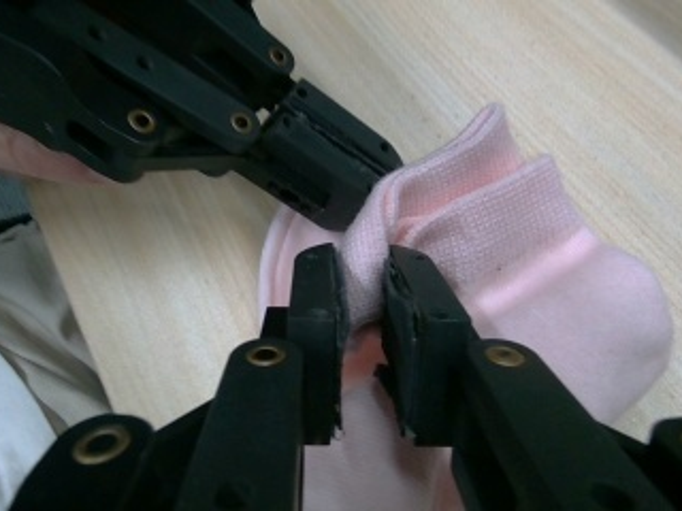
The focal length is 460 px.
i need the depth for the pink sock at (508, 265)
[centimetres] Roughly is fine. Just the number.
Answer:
10
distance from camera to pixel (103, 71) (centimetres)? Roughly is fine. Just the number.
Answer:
9
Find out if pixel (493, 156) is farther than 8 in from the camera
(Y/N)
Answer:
N
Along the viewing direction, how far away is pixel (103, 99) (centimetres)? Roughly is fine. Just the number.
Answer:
9
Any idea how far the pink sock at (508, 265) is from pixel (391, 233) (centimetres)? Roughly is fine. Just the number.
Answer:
3
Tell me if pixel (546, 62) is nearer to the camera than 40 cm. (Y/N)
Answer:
Y
